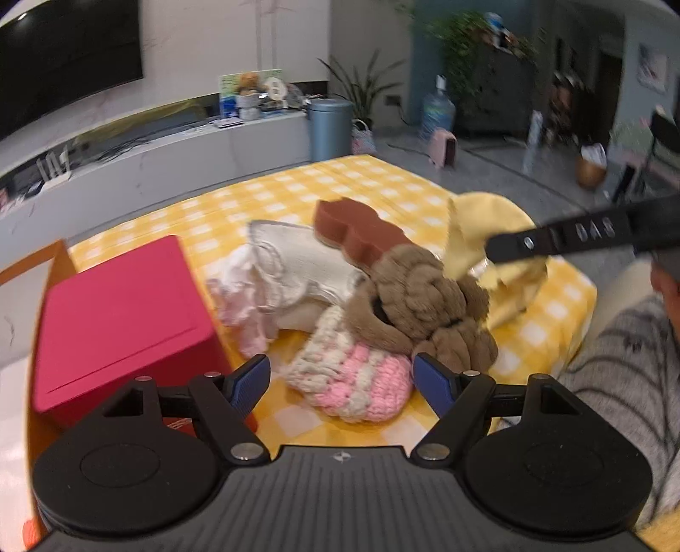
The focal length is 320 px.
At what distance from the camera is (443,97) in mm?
2210

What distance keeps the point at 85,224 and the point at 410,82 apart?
250.5 centimetres

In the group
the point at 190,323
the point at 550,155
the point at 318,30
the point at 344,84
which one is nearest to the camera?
the point at 190,323

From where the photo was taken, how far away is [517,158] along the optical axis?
7.515 feet

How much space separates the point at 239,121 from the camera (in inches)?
60.97

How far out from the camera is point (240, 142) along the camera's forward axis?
60.76 inches

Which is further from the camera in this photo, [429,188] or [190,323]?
[429,188]

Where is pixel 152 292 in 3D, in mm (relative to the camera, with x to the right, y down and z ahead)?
(-113, 4, 166)

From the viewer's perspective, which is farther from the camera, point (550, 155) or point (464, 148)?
point (550, 155)

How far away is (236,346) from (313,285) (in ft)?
0.30

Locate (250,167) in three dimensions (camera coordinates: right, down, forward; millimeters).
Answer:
(-513, -661, 1664)

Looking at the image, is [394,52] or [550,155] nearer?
[394,52]

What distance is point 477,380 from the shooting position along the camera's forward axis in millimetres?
92

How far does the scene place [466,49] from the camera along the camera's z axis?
6.474 ft

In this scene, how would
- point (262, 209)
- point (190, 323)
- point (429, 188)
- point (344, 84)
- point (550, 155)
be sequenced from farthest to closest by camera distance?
point (550, 155) → point (344, 84) → point (429, 188) → point (262, 209) → point (190, 323)

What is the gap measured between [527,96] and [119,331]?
3.96 m

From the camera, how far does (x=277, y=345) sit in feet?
0.94

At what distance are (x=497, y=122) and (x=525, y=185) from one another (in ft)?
4.31

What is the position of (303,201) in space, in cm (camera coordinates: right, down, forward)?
(-6.4, -13.7, 51.1)

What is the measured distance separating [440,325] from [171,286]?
19.2 centimetres

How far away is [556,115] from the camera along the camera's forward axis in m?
3.08

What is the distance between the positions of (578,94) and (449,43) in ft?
7.71

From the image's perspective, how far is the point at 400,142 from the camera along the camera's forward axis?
2276 mm
